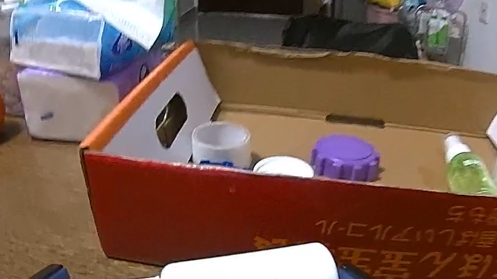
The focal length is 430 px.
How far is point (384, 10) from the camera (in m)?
2.174
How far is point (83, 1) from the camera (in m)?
0.324
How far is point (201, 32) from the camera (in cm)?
379.3
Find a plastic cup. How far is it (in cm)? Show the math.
Pixel: (222, 145)
Edges: (192, 141), (250, 147)
Apparent size = sqrt((250 - 192)**2 + (147 - 141)**2) = 58 px
Actual size ~ 4.3 cm
Depth = focal length * actual size / apparent size = 430 * 4.3 / 58 = 31.9 cm
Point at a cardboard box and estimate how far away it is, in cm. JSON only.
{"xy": [162, 210], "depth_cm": 21.4}
